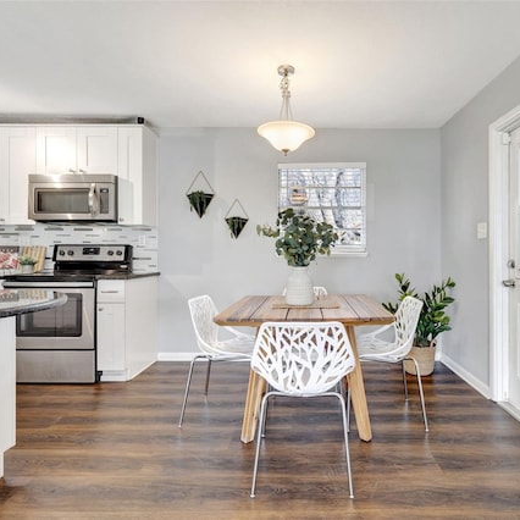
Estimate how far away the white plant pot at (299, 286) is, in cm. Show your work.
Edge pixels: (299, 266), (299, 306)
Real size ≈ 24.9 cm
Size in pixels = 306 − 266 = 40 px
Focal length ≈ 390 px
Depth = focal length × real size / size in pixels = 390 × 24.9 / 40 = 242.8 cm
